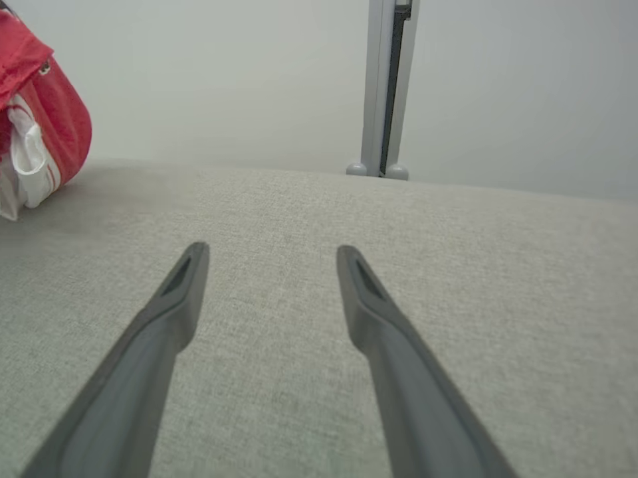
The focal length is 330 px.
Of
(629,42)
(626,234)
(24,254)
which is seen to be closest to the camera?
(24,254)

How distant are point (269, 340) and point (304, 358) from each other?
0.066 feet

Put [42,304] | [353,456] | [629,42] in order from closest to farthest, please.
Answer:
[353,456] → [42,304] → [629,42]

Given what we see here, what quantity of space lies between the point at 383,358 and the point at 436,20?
53.3 centimetres

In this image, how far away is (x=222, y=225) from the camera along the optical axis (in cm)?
24.7

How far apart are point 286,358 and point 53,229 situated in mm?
240

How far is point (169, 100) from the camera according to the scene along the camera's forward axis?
0.629 metres

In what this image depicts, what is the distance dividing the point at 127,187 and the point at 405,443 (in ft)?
1.110

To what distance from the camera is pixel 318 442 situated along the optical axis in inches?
5.03

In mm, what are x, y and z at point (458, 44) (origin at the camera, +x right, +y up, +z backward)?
(197, 276, -475)

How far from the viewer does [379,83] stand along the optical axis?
530mm

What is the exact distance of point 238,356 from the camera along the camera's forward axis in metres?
0.156

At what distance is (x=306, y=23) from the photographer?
49.7 cm

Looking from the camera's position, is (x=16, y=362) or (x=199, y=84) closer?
(x=16, y=362)

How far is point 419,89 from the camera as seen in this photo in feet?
1.720

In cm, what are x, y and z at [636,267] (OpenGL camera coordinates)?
(19.3, -1.8, -21.3)

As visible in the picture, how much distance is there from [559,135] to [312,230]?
1.552ft

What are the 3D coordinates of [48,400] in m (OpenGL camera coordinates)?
(-0.127, -0.077, -0.135)

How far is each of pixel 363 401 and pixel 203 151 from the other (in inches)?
25.97

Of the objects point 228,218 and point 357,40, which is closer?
point 228,218

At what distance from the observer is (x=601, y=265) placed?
214 millimetres

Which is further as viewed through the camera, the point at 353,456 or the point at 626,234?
the point at 626,234

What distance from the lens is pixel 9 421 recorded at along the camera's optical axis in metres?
0.127
